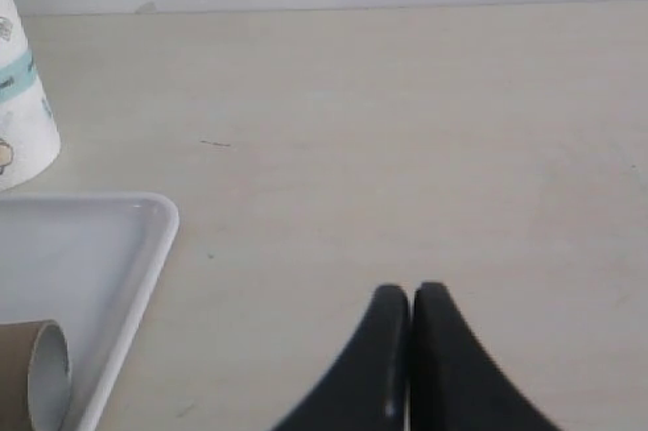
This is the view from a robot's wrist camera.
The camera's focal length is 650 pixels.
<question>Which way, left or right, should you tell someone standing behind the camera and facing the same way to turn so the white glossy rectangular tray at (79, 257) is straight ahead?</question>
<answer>left</answer>
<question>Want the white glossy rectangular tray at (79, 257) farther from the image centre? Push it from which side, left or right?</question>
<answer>right</answer>
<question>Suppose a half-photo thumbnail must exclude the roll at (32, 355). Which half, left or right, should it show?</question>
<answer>right</answer>
